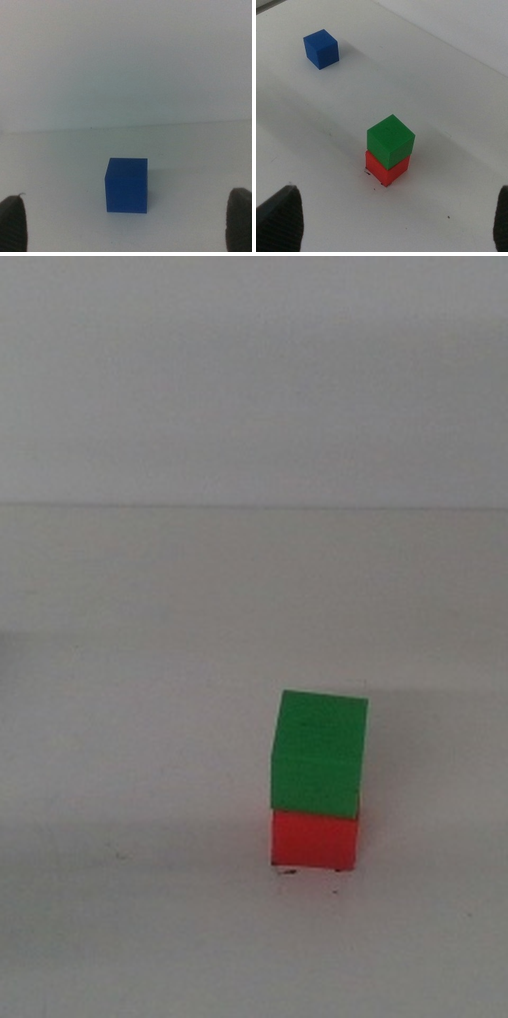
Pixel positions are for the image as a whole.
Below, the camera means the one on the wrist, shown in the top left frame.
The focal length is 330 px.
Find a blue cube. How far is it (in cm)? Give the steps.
Position in the image: (126, 185)
Edges: (125, 212), (126, 157)
Apparent size = √((126 - 125)² + (212 - 157)²) = 55 px
Real size ≈ 6.9 cm
Depth = focal length × real size / apparent size = 330 × 6.9 / 55 = 41.4 cm
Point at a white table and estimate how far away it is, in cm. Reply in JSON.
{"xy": [247, 157], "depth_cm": 52.0}
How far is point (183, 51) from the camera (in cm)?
57.8
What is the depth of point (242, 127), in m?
0.614
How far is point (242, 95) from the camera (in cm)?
61.7
